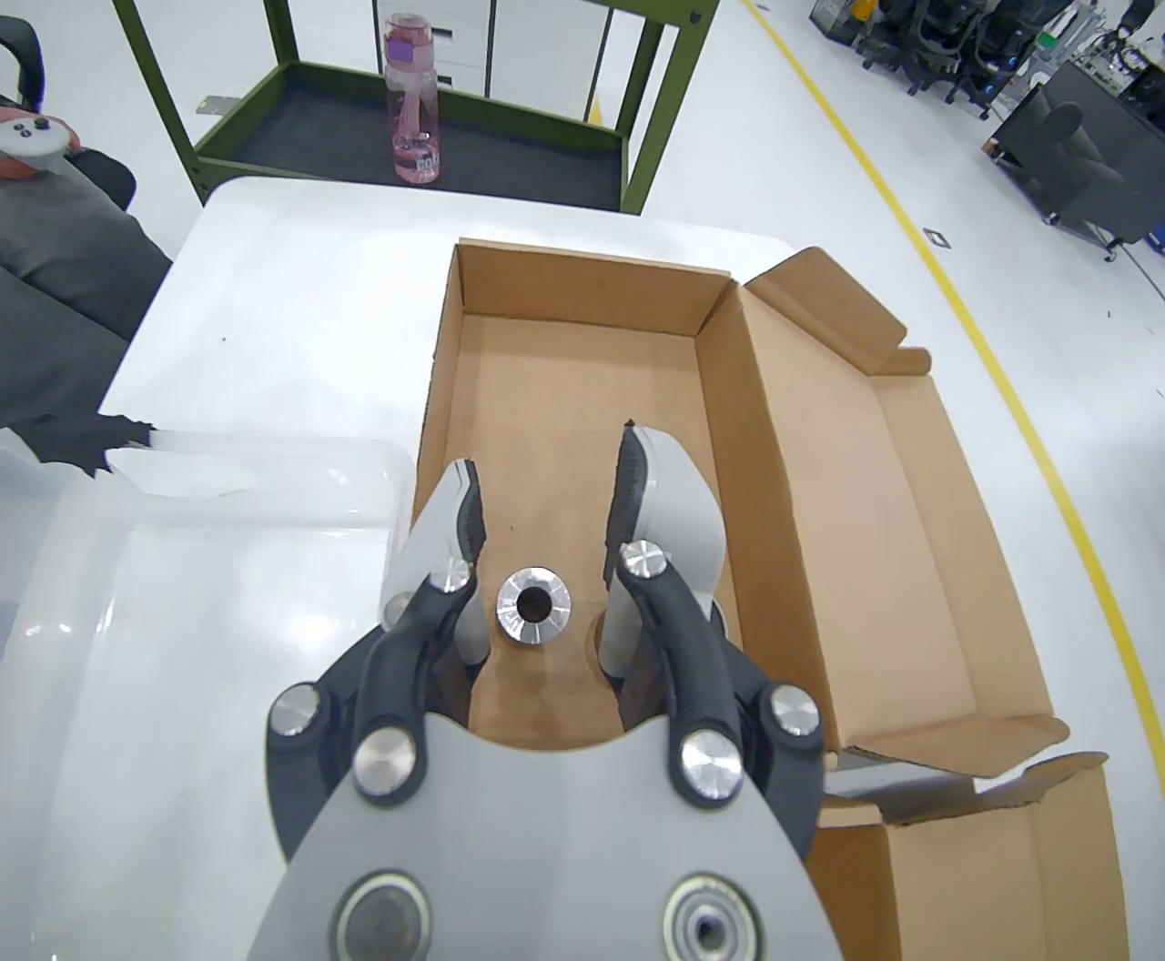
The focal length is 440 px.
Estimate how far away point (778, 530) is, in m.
0.260
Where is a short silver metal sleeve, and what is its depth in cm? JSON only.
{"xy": [531, 607], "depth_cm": 23.3}
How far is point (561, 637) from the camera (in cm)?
26.6
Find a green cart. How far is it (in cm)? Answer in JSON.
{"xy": [272, 93], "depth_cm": 73.7}
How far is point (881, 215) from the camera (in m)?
1.769
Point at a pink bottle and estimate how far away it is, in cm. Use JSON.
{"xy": [416, 100], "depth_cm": 62.3}
